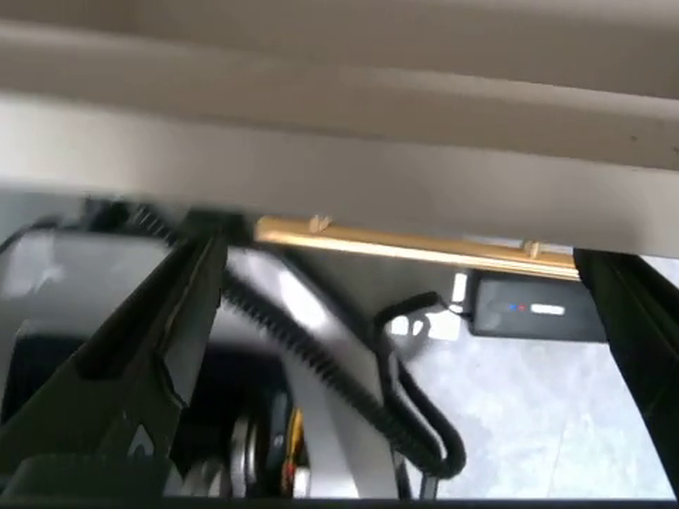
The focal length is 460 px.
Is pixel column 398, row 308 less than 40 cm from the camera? No
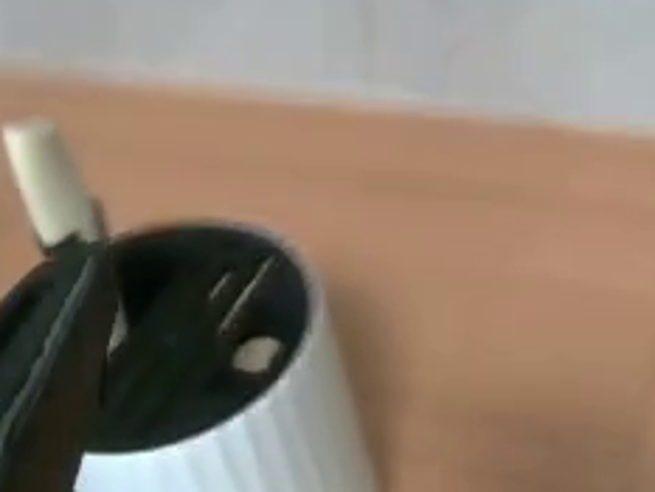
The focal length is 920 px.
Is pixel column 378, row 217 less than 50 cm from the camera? No
